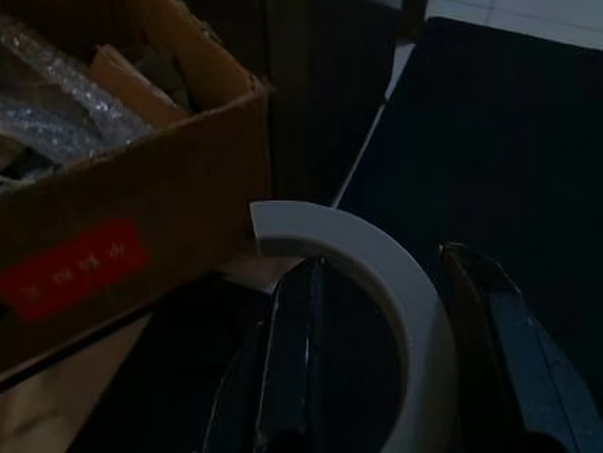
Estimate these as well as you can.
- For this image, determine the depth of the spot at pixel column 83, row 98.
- About 44 centimeters.
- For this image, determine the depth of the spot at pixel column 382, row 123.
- About 119 centimeters.
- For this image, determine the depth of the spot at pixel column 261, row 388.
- About 7 centimeters.
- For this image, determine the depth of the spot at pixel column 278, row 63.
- About 68 centimeters.
